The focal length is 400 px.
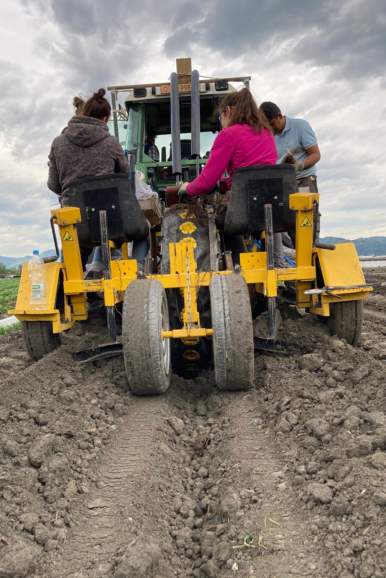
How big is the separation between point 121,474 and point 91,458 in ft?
0.74

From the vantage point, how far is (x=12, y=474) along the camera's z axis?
1931mm

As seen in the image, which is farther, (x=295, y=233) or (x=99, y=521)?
(x=295, y=233)

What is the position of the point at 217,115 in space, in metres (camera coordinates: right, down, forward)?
(0.34, -2.42, 5.52)

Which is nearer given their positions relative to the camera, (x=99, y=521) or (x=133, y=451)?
(x=99, y=521)

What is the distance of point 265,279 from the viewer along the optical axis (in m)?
3.27

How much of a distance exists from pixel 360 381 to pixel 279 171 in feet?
5.78

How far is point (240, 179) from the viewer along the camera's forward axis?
10.8 ft

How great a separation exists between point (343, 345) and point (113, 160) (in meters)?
2.67

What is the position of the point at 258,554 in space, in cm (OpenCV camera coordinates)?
(23, 94, 141)

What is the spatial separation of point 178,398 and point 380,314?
4.34 m

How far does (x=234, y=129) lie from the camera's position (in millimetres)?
3432

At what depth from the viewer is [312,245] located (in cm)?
352

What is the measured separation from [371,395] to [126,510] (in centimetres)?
156

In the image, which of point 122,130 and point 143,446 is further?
point 122,130

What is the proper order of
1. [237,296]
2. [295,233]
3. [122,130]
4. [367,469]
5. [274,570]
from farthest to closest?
[122,130] → [295,233] → [237,296] → [367,469] → [274,570]

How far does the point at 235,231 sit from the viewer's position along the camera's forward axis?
348cm

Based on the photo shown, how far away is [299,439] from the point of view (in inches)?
85.8

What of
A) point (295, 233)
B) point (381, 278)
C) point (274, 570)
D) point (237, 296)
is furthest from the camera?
point (381, 278)

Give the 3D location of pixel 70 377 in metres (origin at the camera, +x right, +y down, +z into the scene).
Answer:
(-0.96, 0.69, 3.12)

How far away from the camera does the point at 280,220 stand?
346 centimetres

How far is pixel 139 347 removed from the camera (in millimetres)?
2715

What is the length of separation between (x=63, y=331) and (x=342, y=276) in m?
2.76
